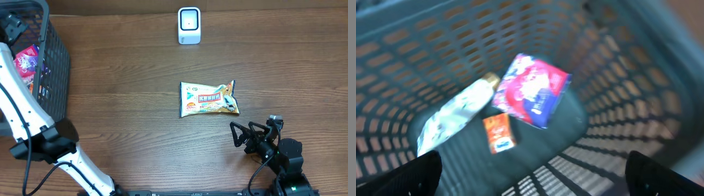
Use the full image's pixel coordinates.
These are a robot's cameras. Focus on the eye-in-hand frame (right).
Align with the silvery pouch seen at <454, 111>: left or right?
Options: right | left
left
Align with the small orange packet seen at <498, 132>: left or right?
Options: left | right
left
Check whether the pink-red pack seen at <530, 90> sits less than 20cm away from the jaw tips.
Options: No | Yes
No
